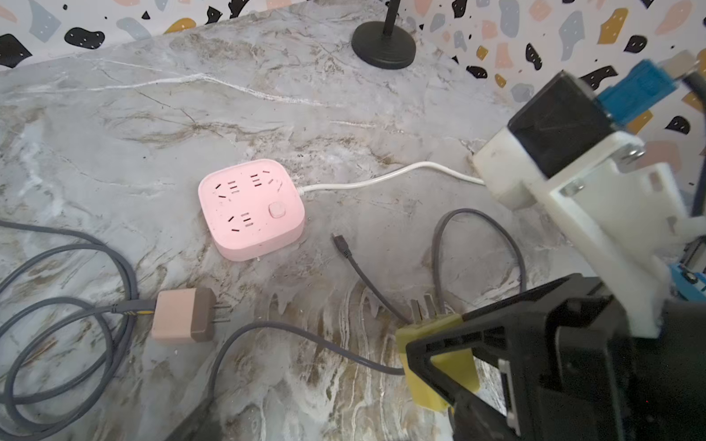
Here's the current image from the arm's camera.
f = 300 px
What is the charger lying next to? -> The charger is next to a coiled gray cable.
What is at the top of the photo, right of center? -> A round black base with a pole.
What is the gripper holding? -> A gray cable.
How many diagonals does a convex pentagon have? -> A convex pentagon has five diagonals.
In this picture, how far from the camera is the pink power strip at x=253, y=208 in centimetres? Round it. -> 31cm
